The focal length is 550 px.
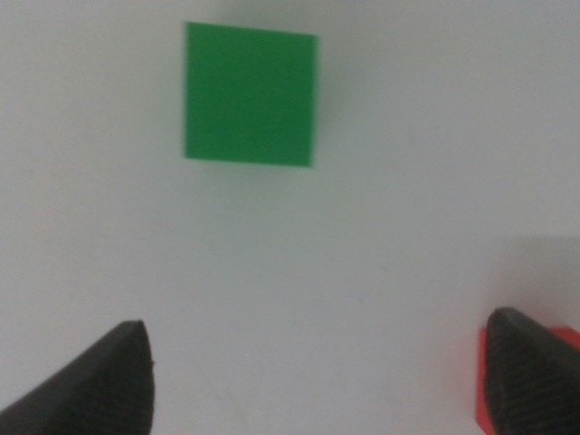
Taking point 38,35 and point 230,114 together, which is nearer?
point 230,114

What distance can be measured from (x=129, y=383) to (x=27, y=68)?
194mm

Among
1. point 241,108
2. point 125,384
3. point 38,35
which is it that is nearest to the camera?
point 125,384

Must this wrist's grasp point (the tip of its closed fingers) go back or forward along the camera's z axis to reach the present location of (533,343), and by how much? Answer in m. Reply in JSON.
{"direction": "back", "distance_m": 0.023}

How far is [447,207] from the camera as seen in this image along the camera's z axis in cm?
26.8

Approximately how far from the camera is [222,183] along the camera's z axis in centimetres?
26.0

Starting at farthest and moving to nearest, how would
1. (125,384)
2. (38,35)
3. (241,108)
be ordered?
1. (38,35)
2. (241,108)
3. (125,384)

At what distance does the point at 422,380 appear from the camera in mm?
277

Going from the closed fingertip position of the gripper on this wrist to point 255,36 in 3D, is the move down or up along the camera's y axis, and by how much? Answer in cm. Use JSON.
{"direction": "up", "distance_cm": 9.7}

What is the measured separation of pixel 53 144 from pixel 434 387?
0.716 ft

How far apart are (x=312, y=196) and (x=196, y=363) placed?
9.9 cm

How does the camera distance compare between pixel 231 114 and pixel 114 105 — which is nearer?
pixel 231 114

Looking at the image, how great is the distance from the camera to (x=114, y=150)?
0.255 metres

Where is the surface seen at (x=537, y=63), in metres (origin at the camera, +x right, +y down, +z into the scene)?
(0.120, -0.075, 0.263)

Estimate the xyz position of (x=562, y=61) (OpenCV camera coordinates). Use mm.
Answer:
(133, -76, 264)

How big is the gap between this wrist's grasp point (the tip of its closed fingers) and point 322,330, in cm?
15.5

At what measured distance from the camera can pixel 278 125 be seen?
213 mm

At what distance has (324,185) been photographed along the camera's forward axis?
263mm

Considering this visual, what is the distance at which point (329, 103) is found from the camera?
25.9 centimetres

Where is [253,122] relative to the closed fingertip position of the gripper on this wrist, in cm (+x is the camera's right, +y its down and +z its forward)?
(-2.3, -6.6, 9.3)

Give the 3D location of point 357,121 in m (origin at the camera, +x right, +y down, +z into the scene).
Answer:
(0.032, -0.046, 0.261)

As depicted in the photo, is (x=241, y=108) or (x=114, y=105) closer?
(x=241, y=108)

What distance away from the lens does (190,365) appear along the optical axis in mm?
268

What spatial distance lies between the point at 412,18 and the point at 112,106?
145 mm

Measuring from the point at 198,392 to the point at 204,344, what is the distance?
0.078 feet

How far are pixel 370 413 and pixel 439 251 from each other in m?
0.090

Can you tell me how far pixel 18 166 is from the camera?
9.94 inches
